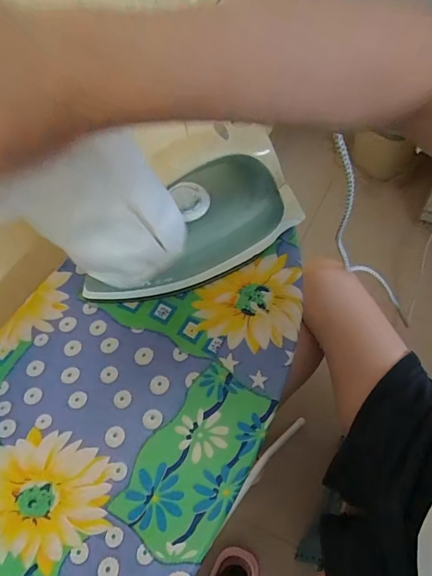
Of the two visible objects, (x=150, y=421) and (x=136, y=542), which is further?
(x=150, y=421)

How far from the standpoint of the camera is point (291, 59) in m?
0.242

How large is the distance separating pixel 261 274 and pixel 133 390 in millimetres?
176

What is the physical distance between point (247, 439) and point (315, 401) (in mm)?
526

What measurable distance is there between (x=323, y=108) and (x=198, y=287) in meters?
0.213

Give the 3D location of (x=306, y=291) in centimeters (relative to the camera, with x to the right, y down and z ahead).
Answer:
(15.3, 0.9, 64.2)

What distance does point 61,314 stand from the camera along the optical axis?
0.435m

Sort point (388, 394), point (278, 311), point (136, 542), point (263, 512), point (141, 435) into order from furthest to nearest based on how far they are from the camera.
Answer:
point (263, 512) > point (388, 394) > point (278, 311) > point (141, 435) > point (136, 542)

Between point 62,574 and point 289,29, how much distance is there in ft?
1.359

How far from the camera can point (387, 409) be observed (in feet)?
1.719

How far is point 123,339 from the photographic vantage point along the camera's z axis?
16.09 inches

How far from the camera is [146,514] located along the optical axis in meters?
0.316

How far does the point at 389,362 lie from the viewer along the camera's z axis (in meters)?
0.626

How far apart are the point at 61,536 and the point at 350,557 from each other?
37.9 cm

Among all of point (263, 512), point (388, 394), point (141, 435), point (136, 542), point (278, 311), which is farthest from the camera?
point (263, 512)

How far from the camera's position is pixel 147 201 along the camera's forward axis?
312 millimetres

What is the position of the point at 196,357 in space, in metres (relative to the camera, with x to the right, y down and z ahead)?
(-0.018, 0.072, 0.383)

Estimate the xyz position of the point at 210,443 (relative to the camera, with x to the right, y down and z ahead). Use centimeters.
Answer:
(-0.5, 14.3, 33.7)

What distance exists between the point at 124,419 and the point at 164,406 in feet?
0.129

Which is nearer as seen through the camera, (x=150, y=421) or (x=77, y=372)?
(x=150, y=421)

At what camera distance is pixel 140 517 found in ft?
1.037

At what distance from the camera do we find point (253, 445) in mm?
331

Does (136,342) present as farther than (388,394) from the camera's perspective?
No
